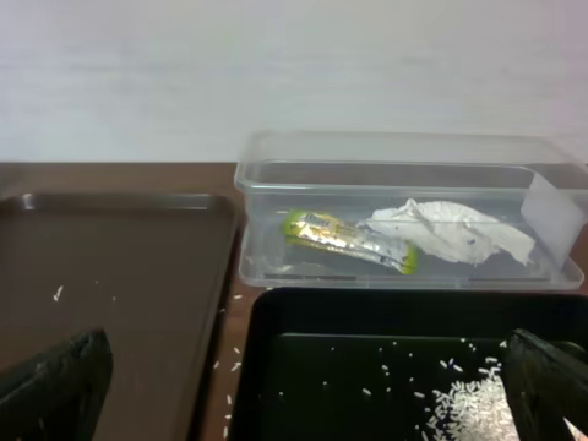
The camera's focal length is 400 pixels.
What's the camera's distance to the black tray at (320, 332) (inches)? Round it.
The camera sees the black tray at (320, 332) at a depth of 12 inches.
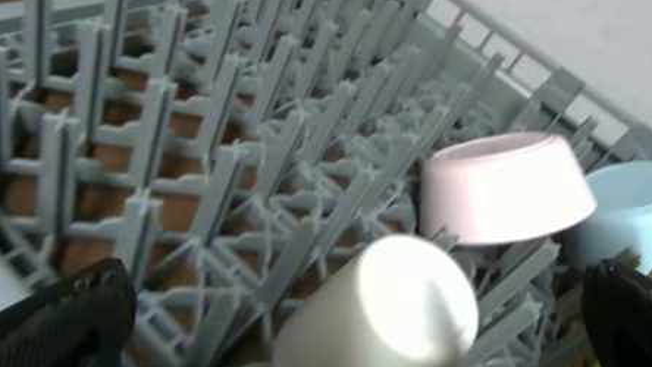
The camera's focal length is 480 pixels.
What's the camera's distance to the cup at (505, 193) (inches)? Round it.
The camera sees the cup at (505, 193) at a depth of 11 inches.
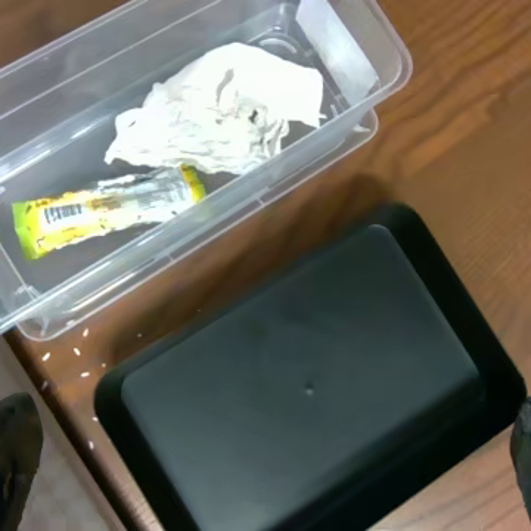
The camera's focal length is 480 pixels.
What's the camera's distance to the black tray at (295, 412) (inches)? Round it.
The camera sees the black tray at a depth of 15 inches.
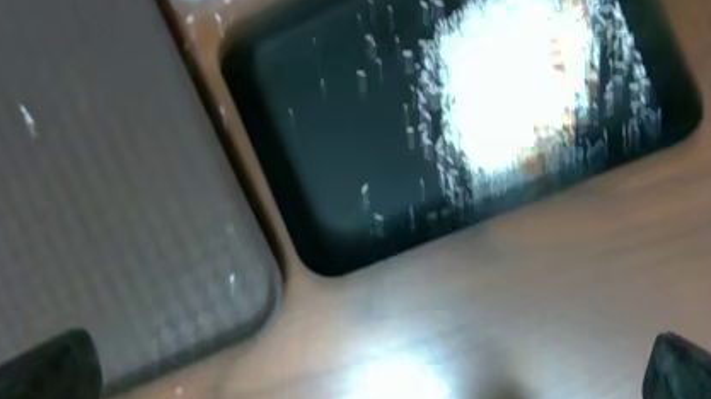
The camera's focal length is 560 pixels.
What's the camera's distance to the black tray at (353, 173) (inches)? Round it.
The camera sees the black tray at (353, 173) at a depth of 16 inches.
